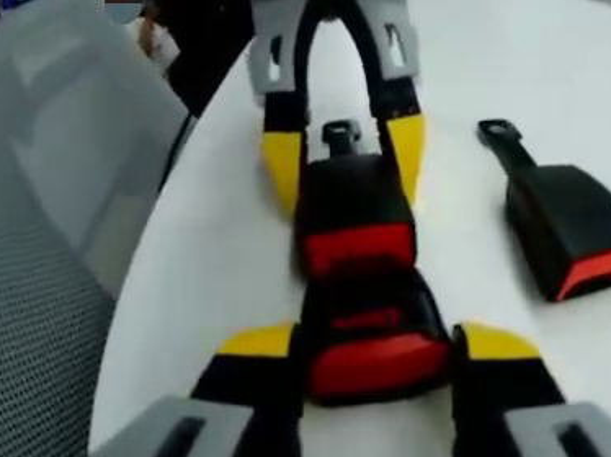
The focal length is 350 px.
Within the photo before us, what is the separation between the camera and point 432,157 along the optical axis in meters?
0.207

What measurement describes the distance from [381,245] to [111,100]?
0.240 meters

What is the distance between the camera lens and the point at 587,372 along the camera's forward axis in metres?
0.091

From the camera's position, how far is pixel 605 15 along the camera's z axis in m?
0.520

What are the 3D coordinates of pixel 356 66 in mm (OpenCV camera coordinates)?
(55, -185, 360)

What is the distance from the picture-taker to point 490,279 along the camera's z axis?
0.444 ft

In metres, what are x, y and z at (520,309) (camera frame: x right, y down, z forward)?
(0.087, 0.037, 0.121)

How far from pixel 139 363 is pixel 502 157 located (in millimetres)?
234

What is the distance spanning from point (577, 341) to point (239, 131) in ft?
0.917

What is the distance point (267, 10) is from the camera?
16.5 cm

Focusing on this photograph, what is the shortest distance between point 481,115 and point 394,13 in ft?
0.401

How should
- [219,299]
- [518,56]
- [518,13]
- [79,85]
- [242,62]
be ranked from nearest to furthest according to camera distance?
[219,299] < [79,85] < [518,56] < [242,62] < [518,13]

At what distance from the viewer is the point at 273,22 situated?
0.548 feet

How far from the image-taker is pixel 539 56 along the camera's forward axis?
31.6 cm

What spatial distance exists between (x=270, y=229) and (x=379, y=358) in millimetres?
105

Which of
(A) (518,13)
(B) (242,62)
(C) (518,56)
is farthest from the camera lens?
(A) (518,13)

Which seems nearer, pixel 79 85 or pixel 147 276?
pixel 147 276

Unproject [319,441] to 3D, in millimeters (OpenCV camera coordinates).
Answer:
(1, 76, 106)

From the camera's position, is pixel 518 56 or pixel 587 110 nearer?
pixel 587 110

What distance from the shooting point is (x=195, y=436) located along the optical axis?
62 mm

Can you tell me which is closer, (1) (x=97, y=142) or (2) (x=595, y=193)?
(2) (x=595, y=193)

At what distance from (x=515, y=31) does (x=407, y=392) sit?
0.558 m

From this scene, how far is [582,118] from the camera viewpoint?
20.5 centimetres
